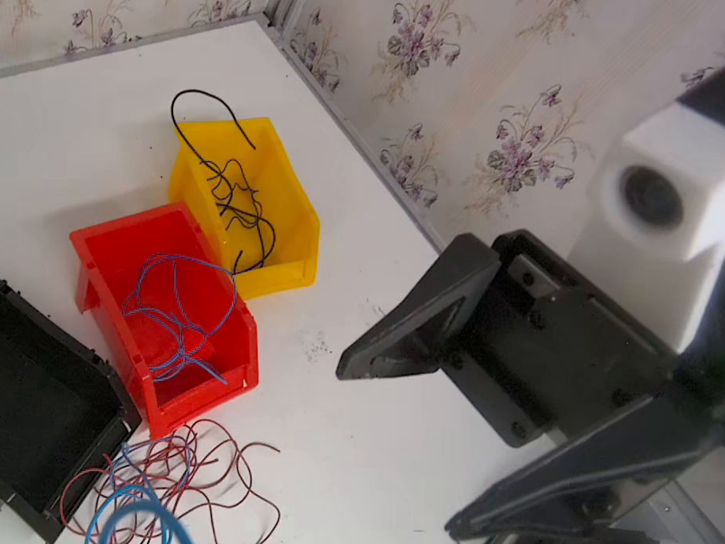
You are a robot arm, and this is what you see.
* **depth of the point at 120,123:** 60.7 centimeters.
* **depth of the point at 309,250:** 58.5 centimeters.
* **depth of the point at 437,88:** 82.3 centimeters.
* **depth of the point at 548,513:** 20.8 centimeters.
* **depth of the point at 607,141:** 73.6 centimeters.
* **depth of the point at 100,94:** 61.0 centimeters.
